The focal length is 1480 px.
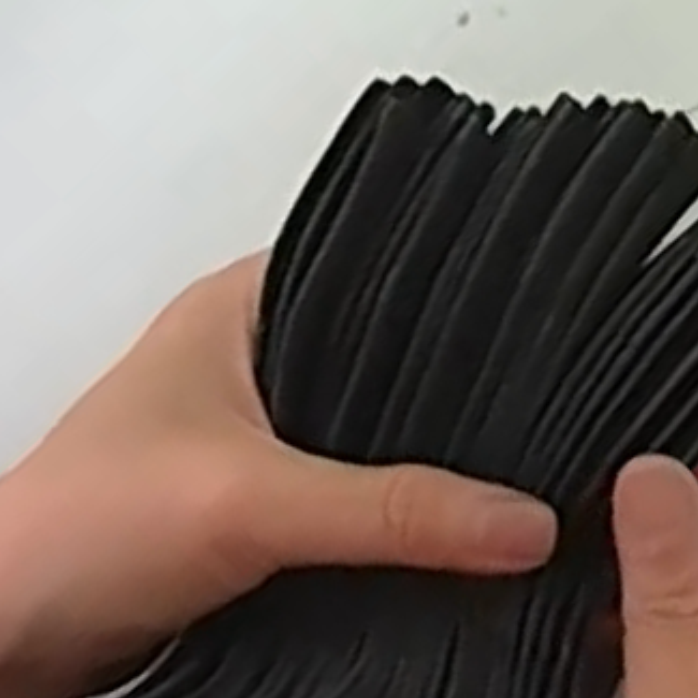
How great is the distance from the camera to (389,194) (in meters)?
0.271

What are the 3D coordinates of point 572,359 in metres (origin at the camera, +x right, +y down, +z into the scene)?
(0.041, 0.002, 0.269)

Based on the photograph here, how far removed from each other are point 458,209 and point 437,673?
0.281 ft

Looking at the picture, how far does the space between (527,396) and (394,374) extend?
0.025m

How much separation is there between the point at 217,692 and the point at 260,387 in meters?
0.057

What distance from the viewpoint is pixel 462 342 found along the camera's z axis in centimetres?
27.2

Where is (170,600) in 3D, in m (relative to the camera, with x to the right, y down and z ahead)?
(-0.033, 0.046, 0.276)

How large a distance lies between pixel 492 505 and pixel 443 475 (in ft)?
0.035

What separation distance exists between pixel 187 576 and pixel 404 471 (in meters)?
0.044

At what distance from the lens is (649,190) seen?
0.870ft

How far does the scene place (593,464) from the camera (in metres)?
0.271

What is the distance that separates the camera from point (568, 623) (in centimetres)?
27.4

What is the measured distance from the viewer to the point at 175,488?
0.272 meters

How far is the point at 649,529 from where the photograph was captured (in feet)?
0.846

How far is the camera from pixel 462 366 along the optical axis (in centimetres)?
27.3

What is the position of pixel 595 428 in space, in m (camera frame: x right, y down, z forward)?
(0.046, 0.015, 0.270)

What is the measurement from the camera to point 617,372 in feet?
0.880
